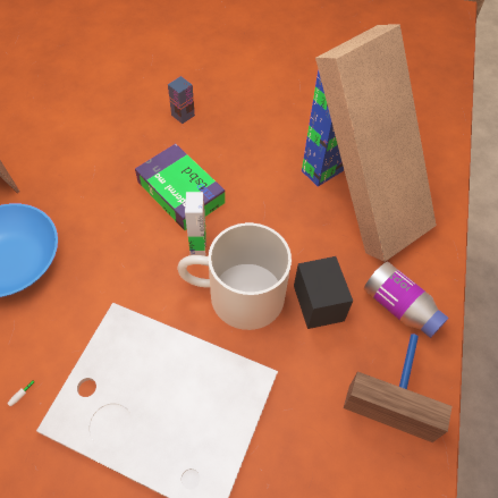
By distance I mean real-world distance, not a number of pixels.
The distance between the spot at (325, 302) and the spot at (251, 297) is 9cm.
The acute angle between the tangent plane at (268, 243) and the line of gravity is 0 degrees.
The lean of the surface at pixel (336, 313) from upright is 0 degrees.
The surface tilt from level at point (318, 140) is 90 degrees.
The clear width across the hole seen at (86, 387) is 2cm.
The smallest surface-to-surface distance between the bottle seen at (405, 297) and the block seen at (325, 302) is 3cm.
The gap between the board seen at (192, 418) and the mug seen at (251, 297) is 3cm.
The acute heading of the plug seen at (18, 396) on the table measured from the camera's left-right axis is 51 degrees.
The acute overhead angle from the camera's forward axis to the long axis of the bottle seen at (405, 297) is 46 degrees.
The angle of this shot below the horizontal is 59 degrees.
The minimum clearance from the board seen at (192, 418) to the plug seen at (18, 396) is 3cm.
